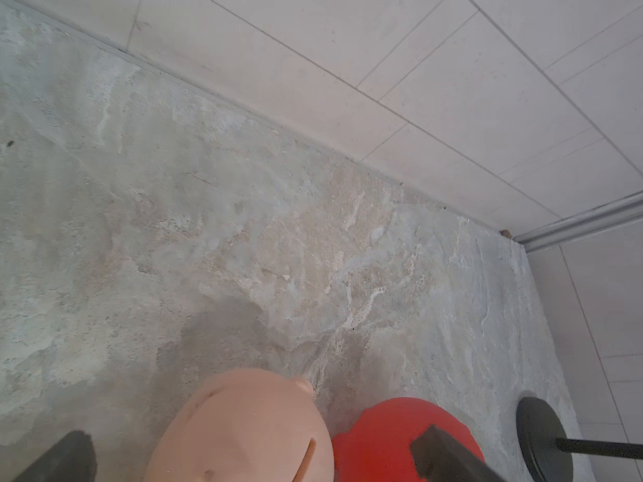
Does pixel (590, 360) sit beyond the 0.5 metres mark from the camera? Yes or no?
Yes

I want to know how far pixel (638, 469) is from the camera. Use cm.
Looks like 63 centimetres.

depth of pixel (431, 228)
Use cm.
Its depth is about 55 centimetres.

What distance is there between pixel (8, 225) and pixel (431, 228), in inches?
Best guess: 20 inches.

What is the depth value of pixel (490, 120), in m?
It's roughly 0.49 metres from the lens.

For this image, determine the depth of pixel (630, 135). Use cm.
Close to 54 centimetres.

